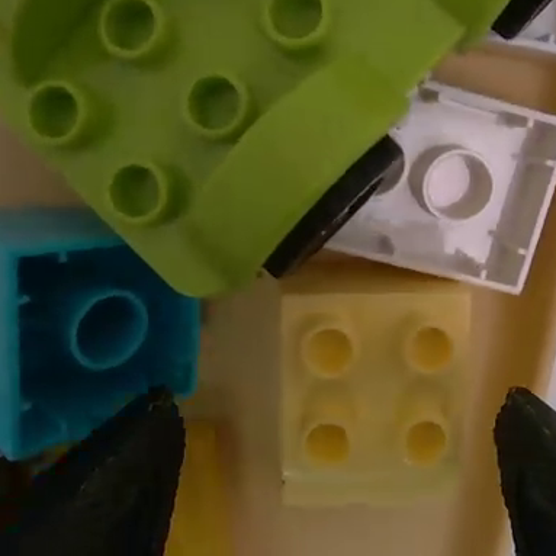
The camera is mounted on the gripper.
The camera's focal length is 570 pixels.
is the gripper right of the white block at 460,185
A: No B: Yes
A

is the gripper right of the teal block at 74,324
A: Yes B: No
A

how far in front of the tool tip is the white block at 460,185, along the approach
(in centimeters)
2.3 cm.

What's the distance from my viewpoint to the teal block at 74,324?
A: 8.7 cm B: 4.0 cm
A

